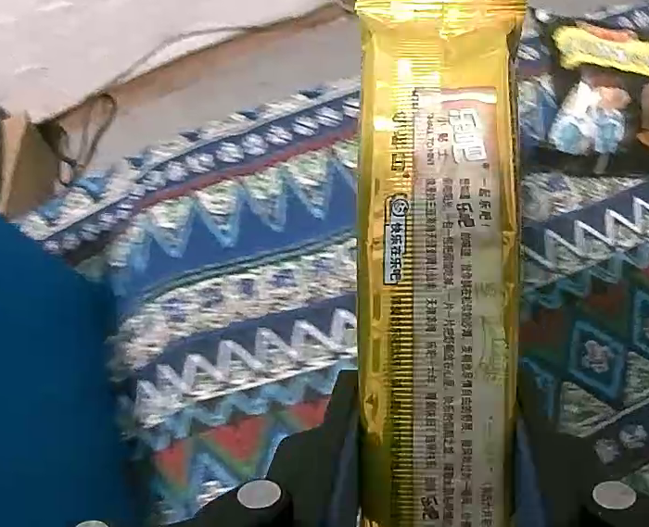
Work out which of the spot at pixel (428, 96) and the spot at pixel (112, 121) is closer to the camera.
The spot at pixel (428, 96).
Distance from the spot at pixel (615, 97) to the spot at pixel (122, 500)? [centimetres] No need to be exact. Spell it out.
Thirty centimetres.
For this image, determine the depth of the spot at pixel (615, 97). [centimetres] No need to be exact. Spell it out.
Twenty-three centimetres.
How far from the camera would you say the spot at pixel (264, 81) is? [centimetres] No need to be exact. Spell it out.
Eighty-five centimetres.
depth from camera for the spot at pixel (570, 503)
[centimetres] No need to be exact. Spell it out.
Eight centimetres.
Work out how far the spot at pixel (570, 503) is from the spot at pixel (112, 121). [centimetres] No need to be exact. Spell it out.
Ninety-five centimetres.
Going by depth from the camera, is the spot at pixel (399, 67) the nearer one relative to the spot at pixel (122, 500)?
Yes.
